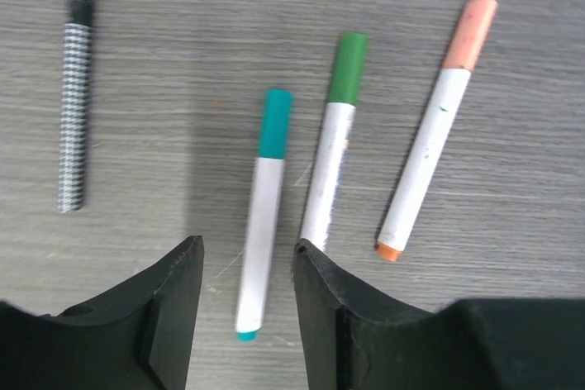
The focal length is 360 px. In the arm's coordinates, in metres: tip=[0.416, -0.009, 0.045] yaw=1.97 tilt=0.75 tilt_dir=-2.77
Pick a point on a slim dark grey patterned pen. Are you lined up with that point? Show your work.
Slim dark grey patterned pen: pixel (74, 115)
Spot straight below the gripper: (244, 234)
Offset right in the picture ~ -0.077 m
Offset up in the picture ~ 0.055 m
Picture right, in the arm's axes = (cos(yaw), sin(yaw)) = (cos(1.97), sin(1.97)) = (-0.389, 0.921)
Picture up, in the arm's axes = (-sin(yaw), cos(yaw)) = (-0.921, -0.389)
Move = offset right * picture right + offset up * picture up = -0.077 * (-0.389, 0.921) + 0.055 * (-0.921, -0.389) = (-0.021, -0.092) m
New position = tip + move = (0.416, -0.009) + (-0.021, -0.092) = (0.395, -0.101) m
Distance to move = sqrt((-0.021)**2 + (-0.092)**2) = 0.094 m
Lined up (within 0.02 m)? 0.094 >= 0.02, so no
